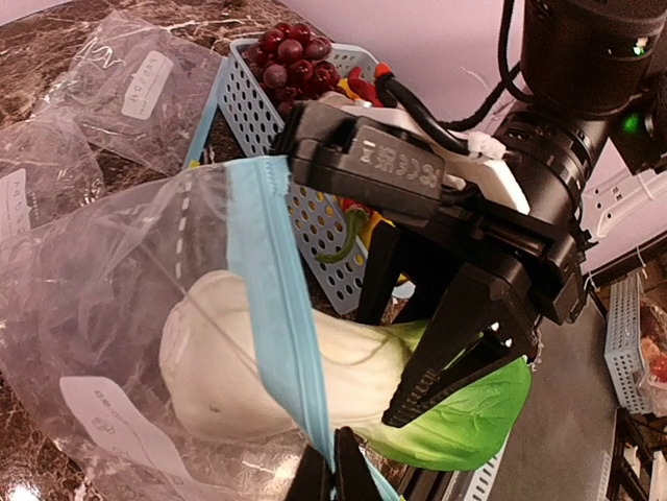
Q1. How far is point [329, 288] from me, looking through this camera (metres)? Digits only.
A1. 0.318

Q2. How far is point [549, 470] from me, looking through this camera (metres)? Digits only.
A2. 0.367

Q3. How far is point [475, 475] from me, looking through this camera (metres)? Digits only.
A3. 0.311

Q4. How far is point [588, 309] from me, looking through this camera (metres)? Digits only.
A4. 0.613

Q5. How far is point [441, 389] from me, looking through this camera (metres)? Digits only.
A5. 0.143

